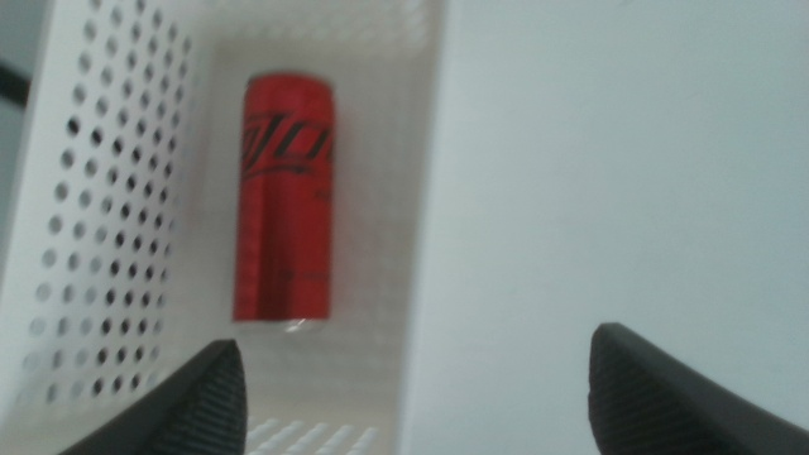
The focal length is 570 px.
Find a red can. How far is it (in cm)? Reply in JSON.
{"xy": [286, 196], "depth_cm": 30.8}
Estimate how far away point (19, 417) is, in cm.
23.9
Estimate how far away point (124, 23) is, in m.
0.283
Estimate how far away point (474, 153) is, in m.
0.362
